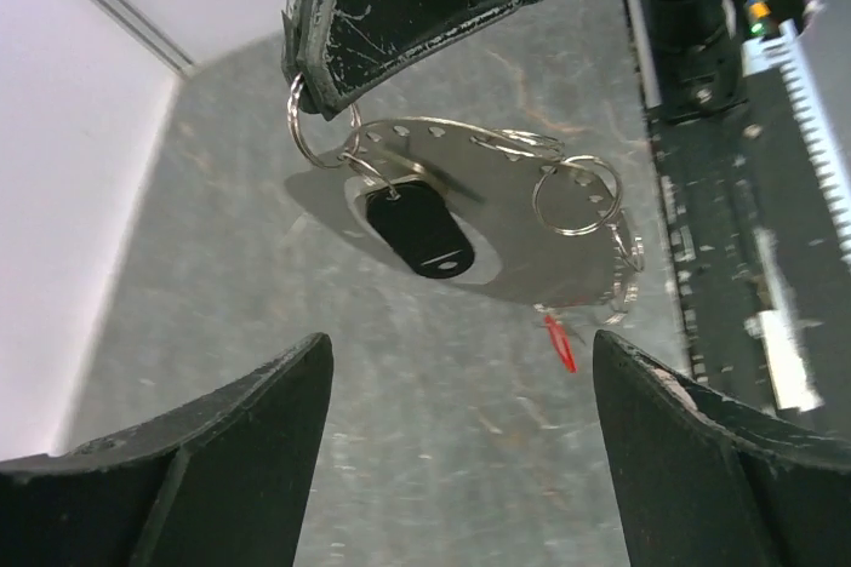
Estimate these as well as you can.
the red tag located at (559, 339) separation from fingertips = 291 mm
